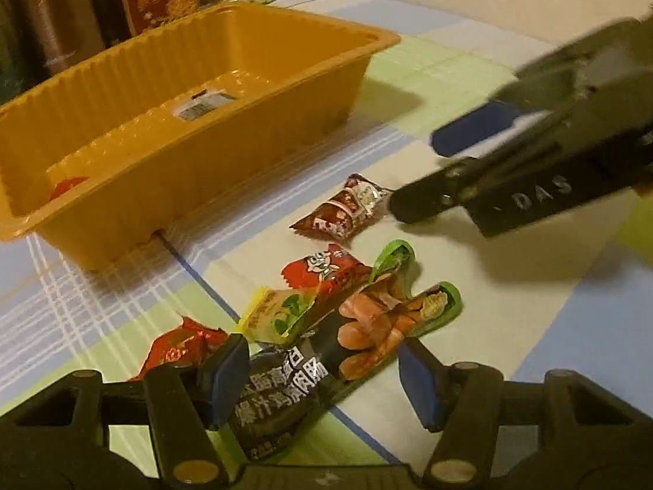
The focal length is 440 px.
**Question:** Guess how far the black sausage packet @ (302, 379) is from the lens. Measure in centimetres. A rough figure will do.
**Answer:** 15 centimetres

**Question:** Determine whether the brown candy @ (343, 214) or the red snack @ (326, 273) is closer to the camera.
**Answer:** the red snack

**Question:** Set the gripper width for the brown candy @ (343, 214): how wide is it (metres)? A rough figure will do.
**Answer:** 0.02 metres

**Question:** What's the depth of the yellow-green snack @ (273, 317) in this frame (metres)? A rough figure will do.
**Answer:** 0.18 metres

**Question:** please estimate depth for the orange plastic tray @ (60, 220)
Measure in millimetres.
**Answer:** 179 millimetres

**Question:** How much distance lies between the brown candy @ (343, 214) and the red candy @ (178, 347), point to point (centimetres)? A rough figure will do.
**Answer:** 10 centimetres

